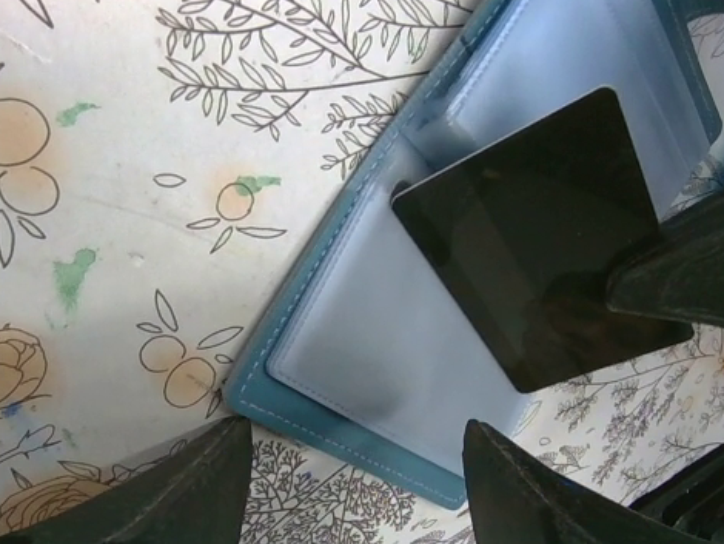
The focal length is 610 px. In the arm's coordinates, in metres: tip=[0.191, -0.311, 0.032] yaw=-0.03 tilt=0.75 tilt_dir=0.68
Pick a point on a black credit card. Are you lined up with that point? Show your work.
Black credit card: pixel (536, 241)
Going straight down, the gripper lands at: (342, 425)
Offset right in the picture ≈ 0.049 m
Offset up in the picture ≈ 0.044 m
Picture right, in the arm's axes = (cos(yaw), sin(yaw)) = (cos(-0.03), sin(-0.03)) = (1.000, -0.030)
Picture up, in the arm's axes = (-sin(yaw), cos(yaw)) = (0.030, 1.000)
Move = offset right × picture right + offset up × picture up = 0.049 × (1.000, -0.030) + 0.044 × (0.030, 1.000) = (0.050, 0.043) m
Target = tip + move = (0.191, -0.311) + (0.050, 0.043) = (0.241, -0.268) m
Length of the move = √(0.050² + 0.043²) = 0.066 m
Lined up (within 0.02 m)? 0.066 ≥ 0.02, so no
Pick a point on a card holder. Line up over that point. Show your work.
Card holder: pixel (390, 341)
Going straight down, the gripper lands at: (342, 425)
Offset right in the picture ≈ 0.013 m
Offset up in the picture ≈ 0.020 m
Picture right, in the arm's axes = (cos(yaw), sin(yaw)) = (cos(-0.03), sin(-0.03)) = (1.000, -0.030)
Picture up, in the arm's axes = (-sin(yaw), cos(yaw)) = (0.030, 1.000)
Move = offset right × picture right + offset up × picture up = 0.013 × (1.000, -0.030) + 0.020 × (0.030, 1.000) = (0.014, 0.020) m
Target = tip + move = (0.191, -0.311) + (0.014, 0.020) = (0.205, -0.291) m
Length of the move = √(0.014² + 0.020²) = 0.024 m
Lined up before the move (within 0.02 m)? 0.024 ≥ 0.02, so no
